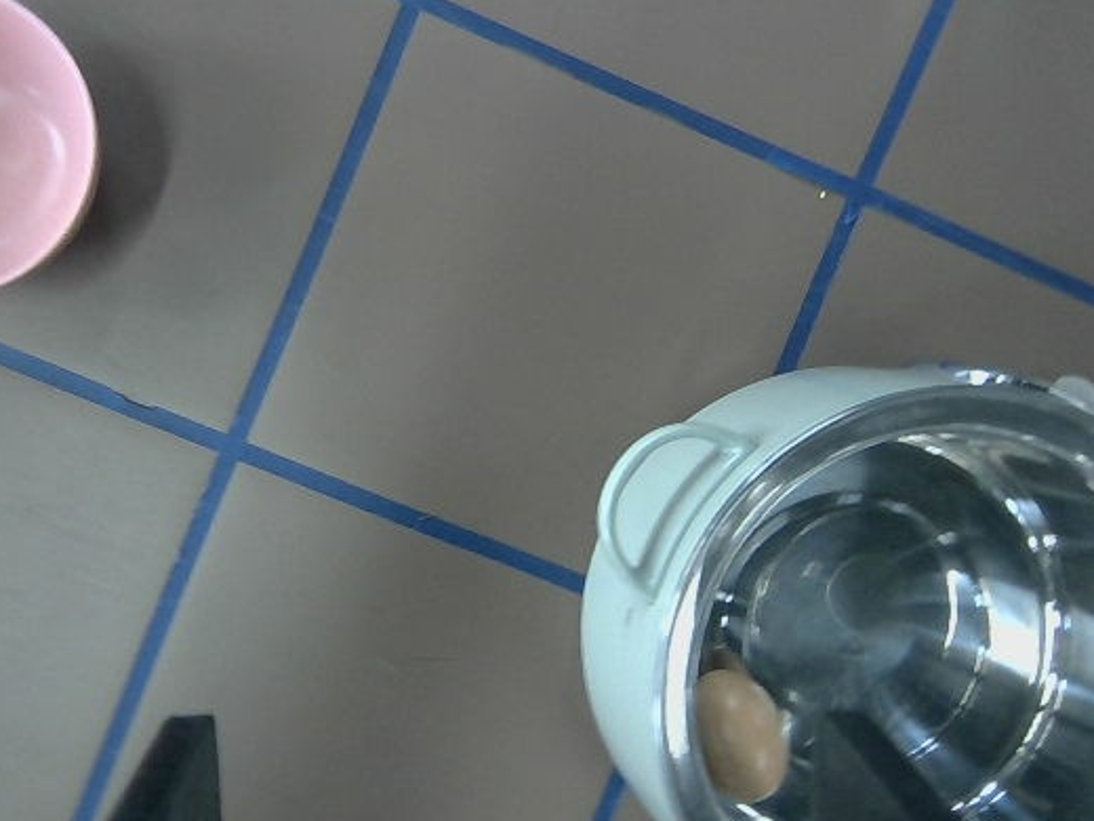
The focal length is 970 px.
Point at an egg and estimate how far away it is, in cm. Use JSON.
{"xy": [743, 735], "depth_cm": 42.3}
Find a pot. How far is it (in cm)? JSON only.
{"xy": [874, 539], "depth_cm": 46.0}
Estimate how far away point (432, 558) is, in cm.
48.4
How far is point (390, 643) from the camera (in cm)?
48.3
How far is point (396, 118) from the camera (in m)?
0.48
